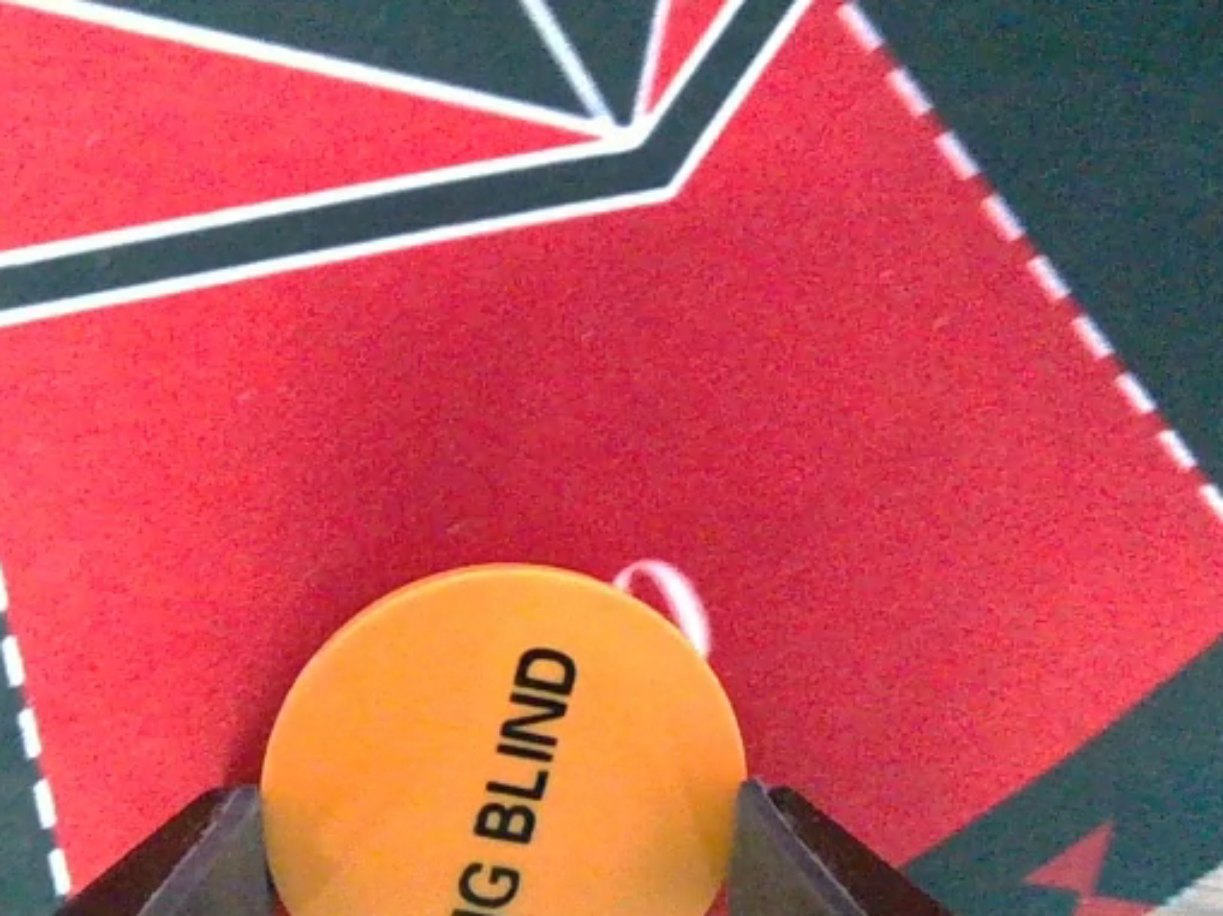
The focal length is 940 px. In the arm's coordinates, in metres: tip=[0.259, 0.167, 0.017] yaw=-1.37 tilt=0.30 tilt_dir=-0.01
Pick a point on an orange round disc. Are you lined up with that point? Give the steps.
Orange round disc: at (505, 789)
Going straight down, the gripper lands at: (498, 843)
Error right in the picture ≈ 0.000 m
Error up in the picture ≈ 0.009 m
Picture right, in the arm's axes = (cos(yaw), sin(yaw)) = (cos(-1.37), sin(-1.37)) = (0.199, -0.980)
Picture up, in the arm's axes = (-sin(yaw), cos(yaw)) = (0.980, 0.199)
Move = error right · picture right + error up · picture up = 0.000 · (0.199, -0.980) + 0.009 · (0.980, 0.199) = (0.009, 0.002) m
Goal = tip + move = (0.259, 0.167) + (0.009, 0.002) = (0.268, 0.169) m
Length of the move = √(0.009² + 0.002²) = 0.009 m
Lined up (within 0.02 m)? 0.009 < 0.02, so yes
